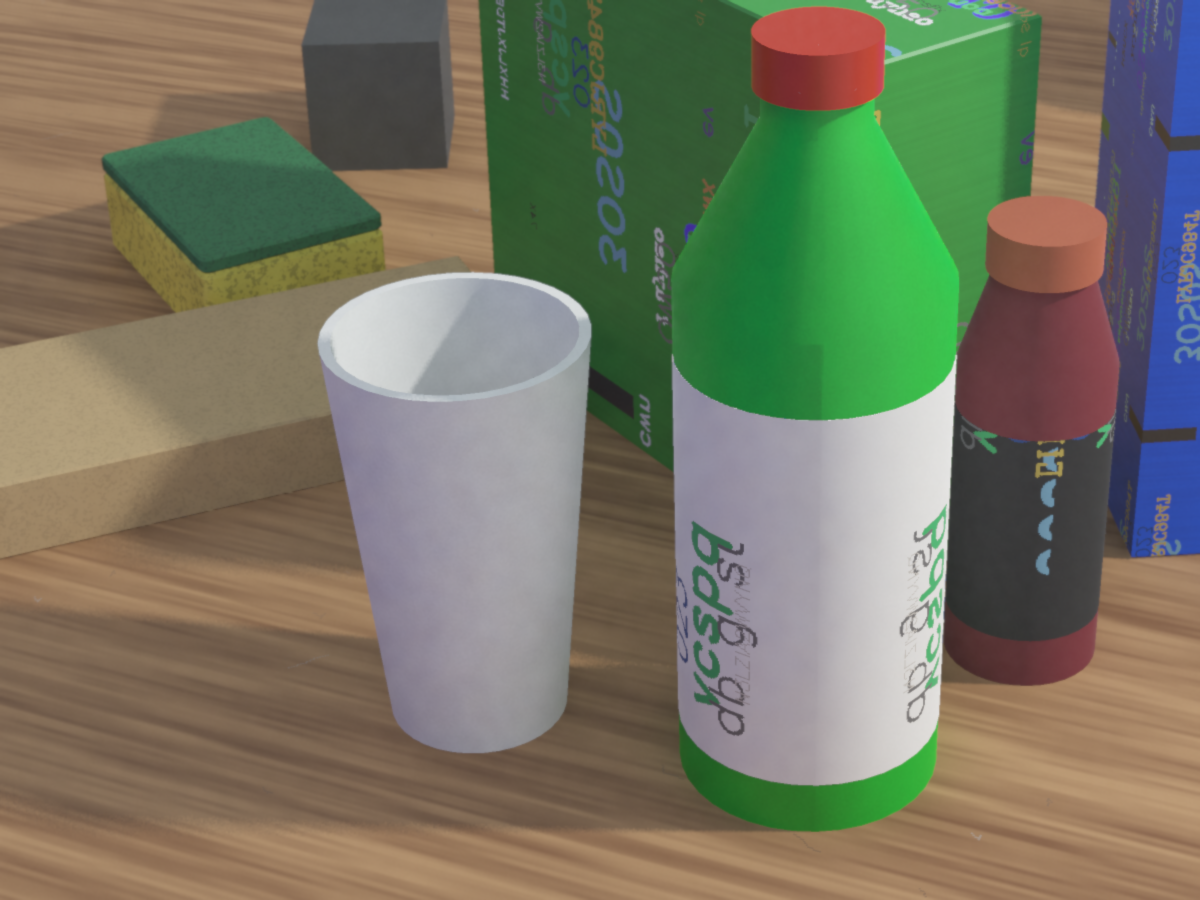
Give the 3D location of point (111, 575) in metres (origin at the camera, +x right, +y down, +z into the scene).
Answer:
(-0.146, 0.037, 0.744)

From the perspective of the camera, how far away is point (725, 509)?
592 millimetres

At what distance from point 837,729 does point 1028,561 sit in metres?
0.082

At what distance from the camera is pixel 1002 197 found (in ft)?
2.245

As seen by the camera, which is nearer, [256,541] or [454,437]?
[454,437]

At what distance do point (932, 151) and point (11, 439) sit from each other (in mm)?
298

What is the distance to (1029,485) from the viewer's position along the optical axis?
0.650m

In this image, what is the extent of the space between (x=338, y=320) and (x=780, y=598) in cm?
13.5

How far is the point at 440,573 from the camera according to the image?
629mm

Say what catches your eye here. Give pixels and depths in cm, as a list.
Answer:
- bottle (812,450): 57.4 cm
- sponge (236,216): 87.0 cm

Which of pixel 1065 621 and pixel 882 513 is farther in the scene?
pixel 1065 621

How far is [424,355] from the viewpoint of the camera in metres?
0.661

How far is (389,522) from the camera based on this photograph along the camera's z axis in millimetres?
625

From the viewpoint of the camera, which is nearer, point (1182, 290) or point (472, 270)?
point (1182, 290)

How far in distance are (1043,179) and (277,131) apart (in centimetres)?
29.5

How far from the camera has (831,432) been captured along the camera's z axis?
572 mm

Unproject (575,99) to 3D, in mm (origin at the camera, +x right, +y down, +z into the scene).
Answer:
(-7, -107, 762)

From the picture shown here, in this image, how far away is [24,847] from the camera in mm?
636
